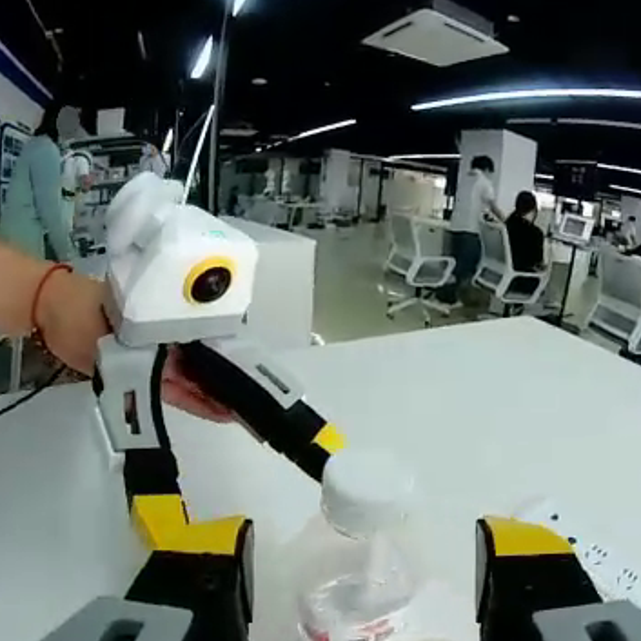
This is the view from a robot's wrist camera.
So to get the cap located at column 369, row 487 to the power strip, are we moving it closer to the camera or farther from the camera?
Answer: Farther.
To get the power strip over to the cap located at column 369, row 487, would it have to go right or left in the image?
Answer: Left.
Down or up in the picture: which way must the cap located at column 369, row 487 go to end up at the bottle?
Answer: Down.
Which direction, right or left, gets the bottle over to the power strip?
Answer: Right.
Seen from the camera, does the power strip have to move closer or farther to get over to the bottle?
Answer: Closer.
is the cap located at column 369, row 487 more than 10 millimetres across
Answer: Yep.
